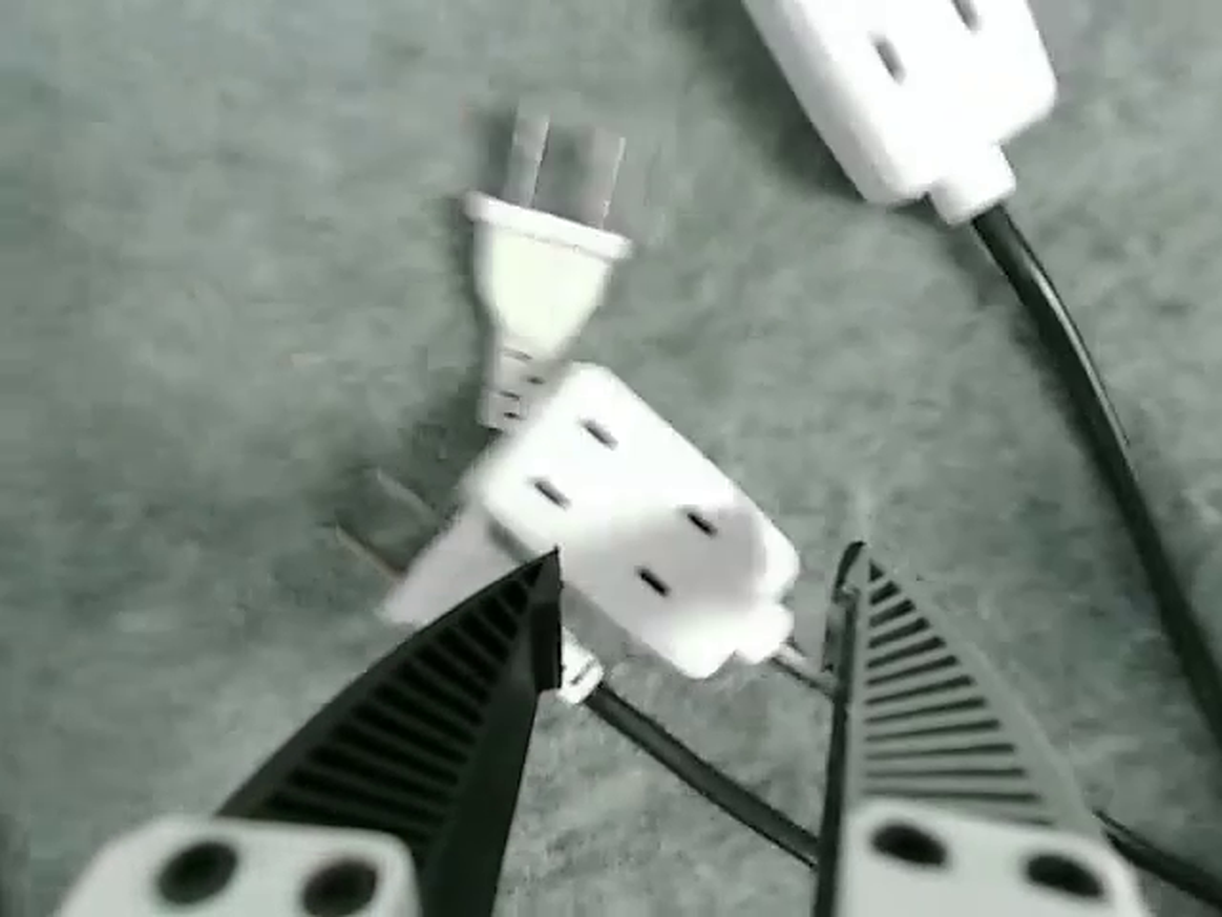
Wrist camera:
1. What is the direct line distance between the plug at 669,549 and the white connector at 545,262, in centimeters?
5.1 centimeters.
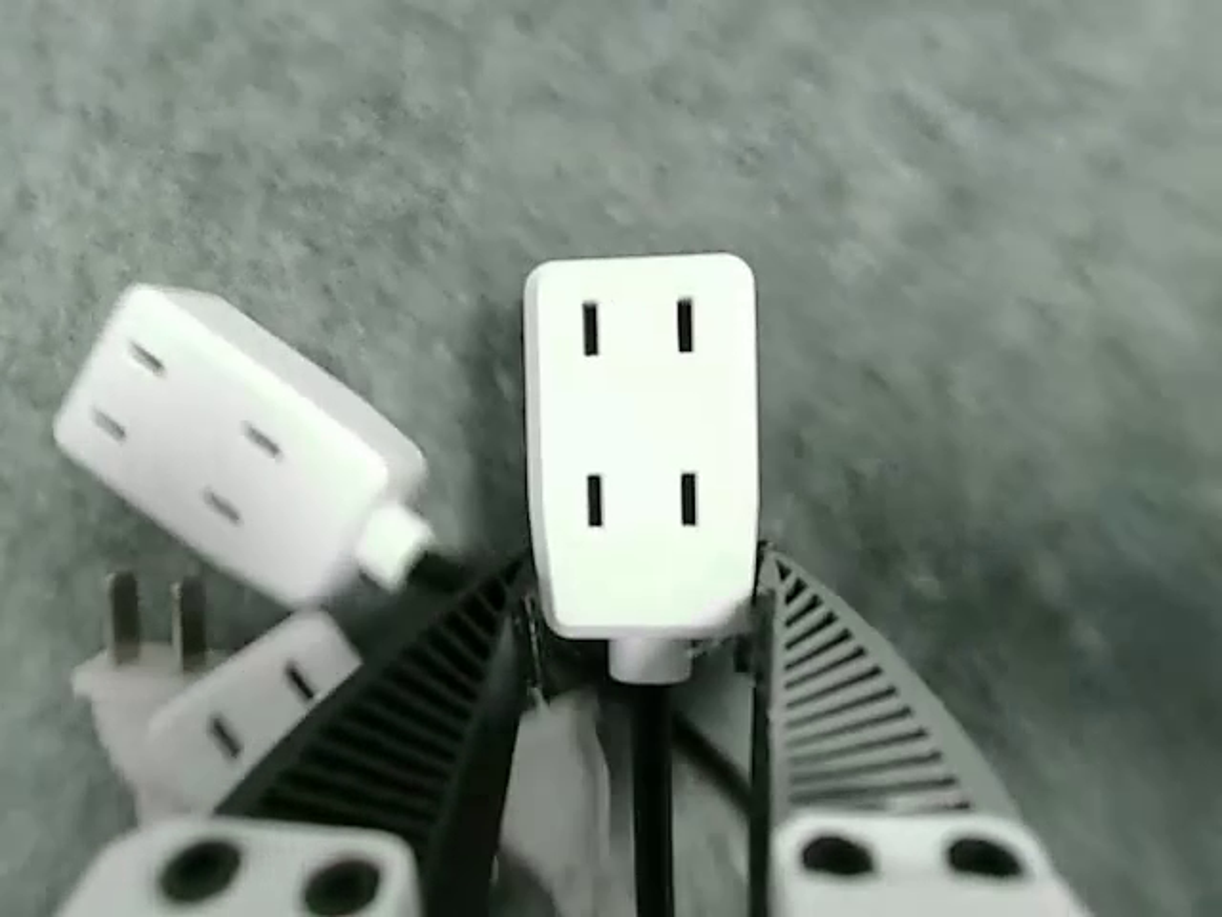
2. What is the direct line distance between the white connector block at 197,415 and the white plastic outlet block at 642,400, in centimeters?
6.4 centimeters.
